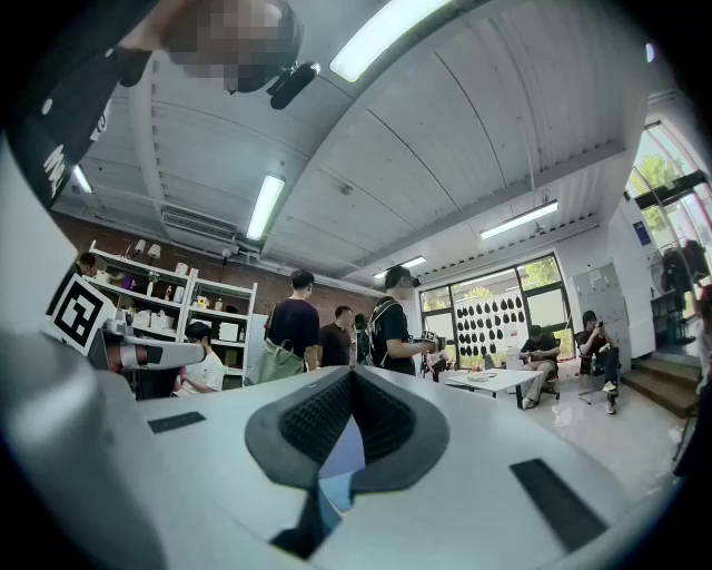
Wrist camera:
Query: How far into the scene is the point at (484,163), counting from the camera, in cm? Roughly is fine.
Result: 142 cm
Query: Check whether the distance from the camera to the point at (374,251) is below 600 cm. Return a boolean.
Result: true
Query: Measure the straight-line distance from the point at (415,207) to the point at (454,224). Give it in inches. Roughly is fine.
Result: 26 in
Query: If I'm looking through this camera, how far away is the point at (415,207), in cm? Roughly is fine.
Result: 225 cm
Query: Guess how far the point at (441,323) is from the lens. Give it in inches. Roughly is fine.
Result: 168 in
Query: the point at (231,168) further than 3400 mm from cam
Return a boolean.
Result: false
